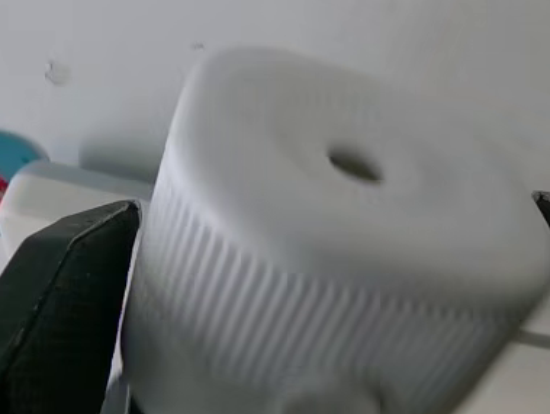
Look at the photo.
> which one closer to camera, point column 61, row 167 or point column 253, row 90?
point column 253, row 90
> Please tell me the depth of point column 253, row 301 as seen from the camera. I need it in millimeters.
69mm
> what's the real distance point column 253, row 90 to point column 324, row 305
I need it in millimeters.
37mm
